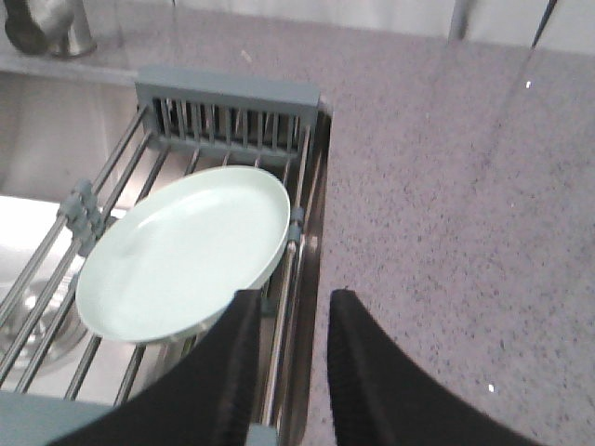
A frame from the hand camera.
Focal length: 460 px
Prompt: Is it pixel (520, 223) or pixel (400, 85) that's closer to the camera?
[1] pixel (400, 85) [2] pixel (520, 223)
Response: [2] pixel (520, 223)

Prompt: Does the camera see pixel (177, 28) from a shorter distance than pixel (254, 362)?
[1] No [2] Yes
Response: [1] No

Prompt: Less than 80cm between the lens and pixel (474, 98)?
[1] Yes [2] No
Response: [1] Yes

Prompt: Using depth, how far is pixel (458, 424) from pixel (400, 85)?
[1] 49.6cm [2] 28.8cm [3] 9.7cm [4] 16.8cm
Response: [1] 49.6cm

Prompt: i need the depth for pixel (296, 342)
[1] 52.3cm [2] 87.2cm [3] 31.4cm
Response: [3] 31.4cm

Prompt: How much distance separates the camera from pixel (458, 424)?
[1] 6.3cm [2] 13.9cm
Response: [1] 6.3cm

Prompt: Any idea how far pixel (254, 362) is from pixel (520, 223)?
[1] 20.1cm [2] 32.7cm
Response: [2] 32.7cm

